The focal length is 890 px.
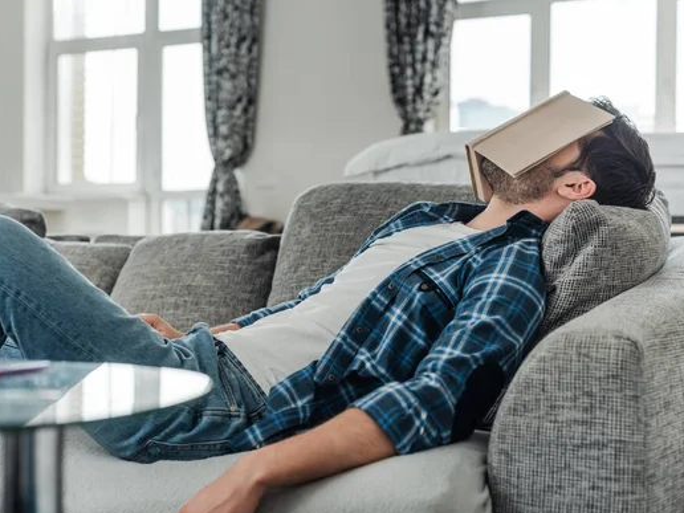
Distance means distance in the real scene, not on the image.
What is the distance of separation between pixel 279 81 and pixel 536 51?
1529mm

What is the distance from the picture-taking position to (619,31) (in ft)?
15.6

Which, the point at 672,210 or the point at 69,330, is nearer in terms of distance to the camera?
the point at 69,330

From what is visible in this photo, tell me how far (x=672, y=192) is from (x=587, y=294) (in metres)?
1.82

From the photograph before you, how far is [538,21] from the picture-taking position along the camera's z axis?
491 centimetres

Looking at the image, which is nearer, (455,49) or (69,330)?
(69,330)

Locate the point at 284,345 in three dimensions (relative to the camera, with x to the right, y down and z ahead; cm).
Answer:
(-9, 13, 131)

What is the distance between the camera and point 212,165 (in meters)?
5.85

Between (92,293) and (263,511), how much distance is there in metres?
0.38

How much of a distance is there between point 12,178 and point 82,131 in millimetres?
574

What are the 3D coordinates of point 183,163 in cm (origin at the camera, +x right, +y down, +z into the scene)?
(-106, -62, 592)

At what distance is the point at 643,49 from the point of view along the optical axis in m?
4.72

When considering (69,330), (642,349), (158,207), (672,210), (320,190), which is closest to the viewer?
(642,349)

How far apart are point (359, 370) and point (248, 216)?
4.24m

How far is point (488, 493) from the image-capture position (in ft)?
3.31

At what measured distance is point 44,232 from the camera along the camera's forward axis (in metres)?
2.29

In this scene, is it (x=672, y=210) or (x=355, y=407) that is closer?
(x=355, y=407)

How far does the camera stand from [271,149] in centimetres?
541

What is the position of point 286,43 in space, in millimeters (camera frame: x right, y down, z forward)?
(-332, -1288, 5337)

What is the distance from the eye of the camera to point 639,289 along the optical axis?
3.87ft

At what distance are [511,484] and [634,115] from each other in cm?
412

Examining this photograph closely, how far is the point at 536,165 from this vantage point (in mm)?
1395

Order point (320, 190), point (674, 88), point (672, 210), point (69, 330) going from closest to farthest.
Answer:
point (69, 330), point (320, 190), point (672, 210), point (674, 88)
